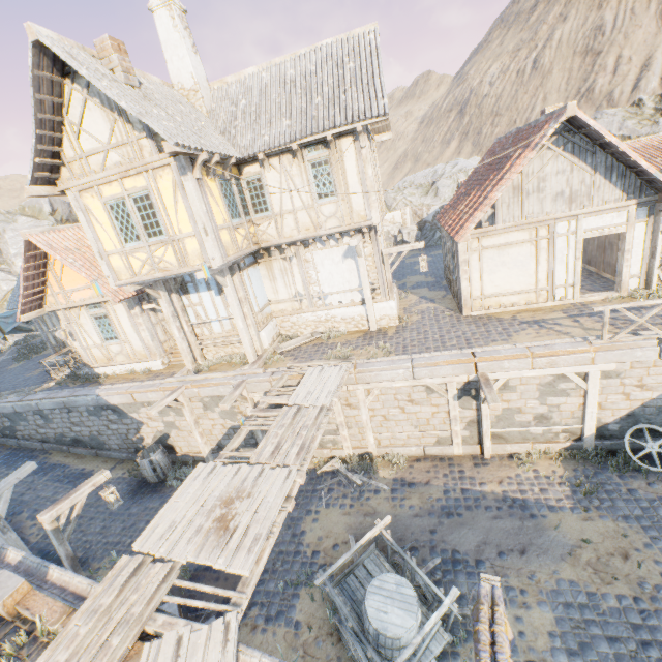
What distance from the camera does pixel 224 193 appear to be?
10.6 metres

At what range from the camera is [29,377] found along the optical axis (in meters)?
17.4

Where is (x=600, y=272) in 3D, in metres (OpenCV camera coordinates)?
(10.93, -2.37, 13.42)

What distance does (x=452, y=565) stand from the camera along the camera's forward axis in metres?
7.72

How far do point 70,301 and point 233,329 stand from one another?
6931 mm

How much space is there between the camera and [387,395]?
10461 millimetres

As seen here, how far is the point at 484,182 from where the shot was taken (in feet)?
40.5

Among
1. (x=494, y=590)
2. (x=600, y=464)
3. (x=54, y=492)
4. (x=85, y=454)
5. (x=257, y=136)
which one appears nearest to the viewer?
(x=494, y=590)

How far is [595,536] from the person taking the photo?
764cm

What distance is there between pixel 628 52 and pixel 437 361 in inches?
2319

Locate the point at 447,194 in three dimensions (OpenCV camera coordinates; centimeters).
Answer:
(1005, -1175, 2859)

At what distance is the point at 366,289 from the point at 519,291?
5.43m

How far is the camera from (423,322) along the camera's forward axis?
42.2 ft

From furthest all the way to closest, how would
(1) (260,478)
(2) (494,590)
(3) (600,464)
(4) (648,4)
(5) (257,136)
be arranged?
(4) (648,4), (5) (257,136), (3) (600,464), (1) (260,478), (2) (494,590)

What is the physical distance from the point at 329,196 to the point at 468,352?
688cm

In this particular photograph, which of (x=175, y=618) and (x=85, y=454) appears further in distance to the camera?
(x=85, y=454)

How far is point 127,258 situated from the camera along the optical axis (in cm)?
1027

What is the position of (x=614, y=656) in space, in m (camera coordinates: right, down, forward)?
(4.99, 5.71, 5.81)

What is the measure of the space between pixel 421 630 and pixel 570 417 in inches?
284

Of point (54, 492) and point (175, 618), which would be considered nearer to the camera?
point (175, 618)

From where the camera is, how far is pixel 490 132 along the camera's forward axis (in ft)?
177

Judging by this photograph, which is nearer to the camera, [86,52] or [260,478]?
[260,478]

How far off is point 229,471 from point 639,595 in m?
8.55
